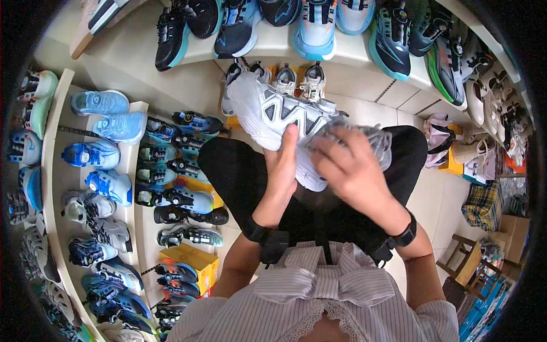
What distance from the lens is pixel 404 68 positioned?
232 mm

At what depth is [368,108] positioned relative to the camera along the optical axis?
0.849 metres

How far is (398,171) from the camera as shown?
0.393 meters

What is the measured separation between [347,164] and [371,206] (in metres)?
0.070

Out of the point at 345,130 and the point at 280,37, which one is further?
the point at 280,37

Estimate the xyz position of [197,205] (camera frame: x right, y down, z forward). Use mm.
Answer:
(-320, 131, 697)

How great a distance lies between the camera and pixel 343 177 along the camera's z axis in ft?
0.624

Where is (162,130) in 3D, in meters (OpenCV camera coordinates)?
(-0.484, -0.194, 0.649)

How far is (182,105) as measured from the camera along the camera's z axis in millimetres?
617

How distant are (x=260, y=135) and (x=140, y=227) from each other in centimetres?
79.6

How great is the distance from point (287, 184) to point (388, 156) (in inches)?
6.42

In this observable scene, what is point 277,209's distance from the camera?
27.8cm

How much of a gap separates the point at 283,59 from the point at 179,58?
0.488 m

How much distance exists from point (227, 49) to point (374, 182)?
14.37 inches

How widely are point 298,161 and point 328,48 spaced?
0.238 meters

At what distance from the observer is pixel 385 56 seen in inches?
9.60

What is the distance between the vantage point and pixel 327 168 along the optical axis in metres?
0.199

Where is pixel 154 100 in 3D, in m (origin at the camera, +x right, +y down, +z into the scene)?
(-0.482, -0.306, 0.552)

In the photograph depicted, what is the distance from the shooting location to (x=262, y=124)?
240 millimetres
